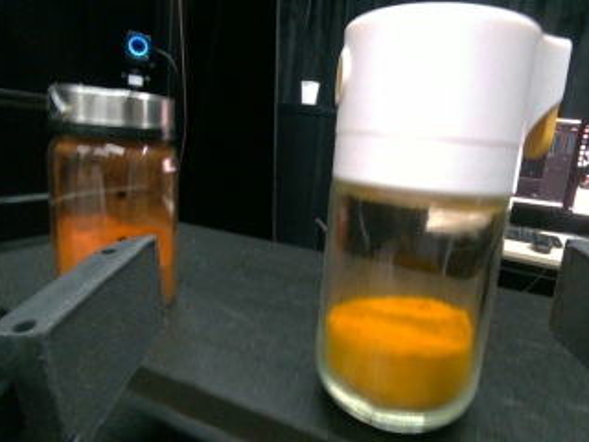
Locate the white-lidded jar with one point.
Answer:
(427, 229)

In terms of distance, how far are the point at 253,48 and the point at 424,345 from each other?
1394 millimetres

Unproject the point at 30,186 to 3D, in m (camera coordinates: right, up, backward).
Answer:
(-0.627, 0.081, -0.989)

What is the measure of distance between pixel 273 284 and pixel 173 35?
1209 millimetres

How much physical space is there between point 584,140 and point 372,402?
5.540ft

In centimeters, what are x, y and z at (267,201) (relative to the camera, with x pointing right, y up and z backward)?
(-9.5, 7.1, -148.5)

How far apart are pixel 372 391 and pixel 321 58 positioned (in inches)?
79.57

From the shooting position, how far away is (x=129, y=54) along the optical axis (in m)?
1.18

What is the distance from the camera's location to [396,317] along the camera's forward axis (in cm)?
11.6

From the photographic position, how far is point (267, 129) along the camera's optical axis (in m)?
1.43

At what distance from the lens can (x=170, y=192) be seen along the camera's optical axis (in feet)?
0.65

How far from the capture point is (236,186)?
141.6cm

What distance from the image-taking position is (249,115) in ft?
4.55

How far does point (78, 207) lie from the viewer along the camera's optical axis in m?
0.18

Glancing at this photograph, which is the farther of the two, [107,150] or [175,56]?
[175,56]

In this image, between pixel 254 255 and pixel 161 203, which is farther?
pixel 254 255

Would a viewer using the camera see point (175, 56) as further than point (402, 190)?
Yes

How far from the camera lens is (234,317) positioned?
19.9 cm
